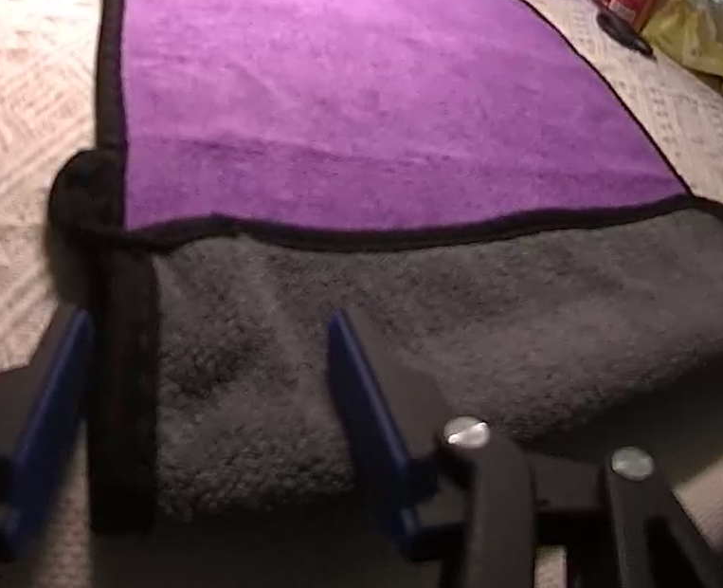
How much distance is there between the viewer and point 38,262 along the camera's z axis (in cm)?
12.5

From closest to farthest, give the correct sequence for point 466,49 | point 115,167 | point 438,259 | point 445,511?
point 445,511 < point 115,167 < point 438,259 < point 466,49

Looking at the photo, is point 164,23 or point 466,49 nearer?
point 164,23

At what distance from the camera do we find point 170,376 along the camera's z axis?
0.104m

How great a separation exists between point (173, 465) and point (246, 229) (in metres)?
0.067

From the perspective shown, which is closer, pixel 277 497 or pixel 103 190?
pixel 277 497

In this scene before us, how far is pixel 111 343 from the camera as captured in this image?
10.6 centimetres

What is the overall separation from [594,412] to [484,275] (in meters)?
0.054

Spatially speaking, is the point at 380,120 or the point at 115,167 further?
the point at 380,120

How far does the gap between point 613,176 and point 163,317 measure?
0.737 ft

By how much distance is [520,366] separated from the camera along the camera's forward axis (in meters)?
0.144

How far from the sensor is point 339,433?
0.109 meters

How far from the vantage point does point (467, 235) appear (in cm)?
18.4

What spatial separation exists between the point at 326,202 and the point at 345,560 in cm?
10.1

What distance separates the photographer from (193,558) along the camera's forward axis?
0.341 feet

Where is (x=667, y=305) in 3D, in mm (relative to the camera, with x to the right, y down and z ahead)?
(112, 10, 190)

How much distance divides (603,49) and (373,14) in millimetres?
224

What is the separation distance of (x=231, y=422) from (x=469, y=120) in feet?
0.578

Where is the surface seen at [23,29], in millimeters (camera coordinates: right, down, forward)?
(-122, -95, 170)

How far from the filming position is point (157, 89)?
0.173 m

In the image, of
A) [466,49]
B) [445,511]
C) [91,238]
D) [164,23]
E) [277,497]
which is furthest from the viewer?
[466,49]

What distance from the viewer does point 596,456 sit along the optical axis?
0.484ft

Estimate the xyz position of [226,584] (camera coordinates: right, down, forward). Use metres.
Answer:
(-0.022, 0.059, 0.104)
